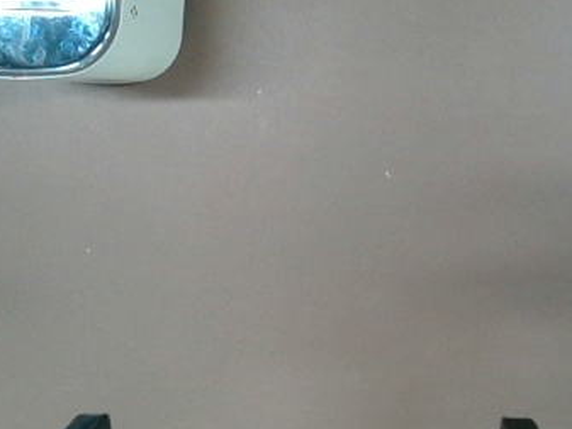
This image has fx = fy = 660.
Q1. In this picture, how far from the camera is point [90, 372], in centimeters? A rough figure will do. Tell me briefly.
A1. The z-distance from the camera to point [90, 372] is 66 cm.

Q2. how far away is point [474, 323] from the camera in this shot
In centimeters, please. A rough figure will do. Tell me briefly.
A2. The estimated depth of point [474, 323] from the camera is 61 cm.

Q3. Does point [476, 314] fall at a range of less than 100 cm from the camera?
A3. yes

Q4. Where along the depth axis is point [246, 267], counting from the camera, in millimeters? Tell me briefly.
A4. The depth of point [246, 267] is 627 mm.

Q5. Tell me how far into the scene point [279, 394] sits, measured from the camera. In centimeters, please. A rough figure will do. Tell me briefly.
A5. Along the camera's viewing axis, point [279, 394] is 64 cm out.

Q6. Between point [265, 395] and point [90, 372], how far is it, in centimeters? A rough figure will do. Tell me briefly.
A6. The Euclidean distance from point [90, 372] to point [265, 395] measures 17 cm.

